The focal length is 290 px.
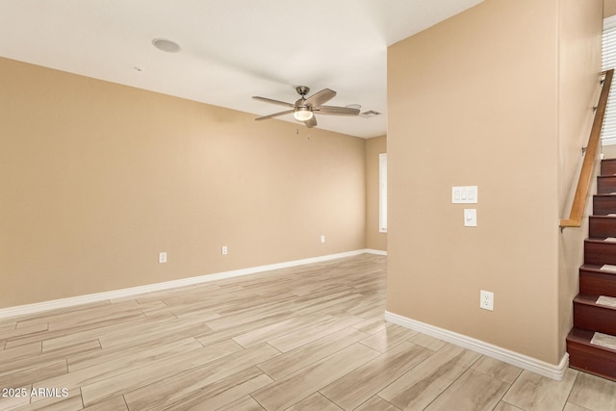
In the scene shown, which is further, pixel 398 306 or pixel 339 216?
pixel 339 216

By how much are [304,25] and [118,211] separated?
301 cm

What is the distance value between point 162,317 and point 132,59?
2624mm

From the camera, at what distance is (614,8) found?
313 centimetres

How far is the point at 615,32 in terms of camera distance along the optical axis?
10.5ft

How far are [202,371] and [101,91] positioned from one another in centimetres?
337

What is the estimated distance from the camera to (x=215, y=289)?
12.8 feet

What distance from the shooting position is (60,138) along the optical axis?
324 centimetres

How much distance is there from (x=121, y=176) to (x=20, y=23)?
1.67 m

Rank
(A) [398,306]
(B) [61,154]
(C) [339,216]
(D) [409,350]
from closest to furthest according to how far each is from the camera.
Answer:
(D) [409,350] → (A) [398,306] → (B) [61,154] → (C) [339,216]

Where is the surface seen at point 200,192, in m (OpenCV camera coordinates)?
(-1.56, -0.20, 4.28)

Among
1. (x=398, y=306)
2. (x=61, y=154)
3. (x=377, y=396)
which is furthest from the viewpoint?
(x=61, y=154)

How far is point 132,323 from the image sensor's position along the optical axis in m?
2.77

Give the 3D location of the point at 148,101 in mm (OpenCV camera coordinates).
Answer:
(-2068, -1349, 3822)

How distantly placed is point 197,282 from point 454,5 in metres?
4.22

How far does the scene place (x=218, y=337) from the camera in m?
2.45

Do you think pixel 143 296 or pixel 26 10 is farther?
pixel 143 296

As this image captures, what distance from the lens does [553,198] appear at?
1.82 m

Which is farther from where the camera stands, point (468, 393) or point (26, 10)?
point (26, 10)

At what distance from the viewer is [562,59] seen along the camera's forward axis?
1.85 meters

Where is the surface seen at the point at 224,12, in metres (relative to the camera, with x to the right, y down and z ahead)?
(-0.64, -1.49, 2.27)

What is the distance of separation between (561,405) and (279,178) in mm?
4360

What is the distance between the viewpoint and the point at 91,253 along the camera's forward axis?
3.42m
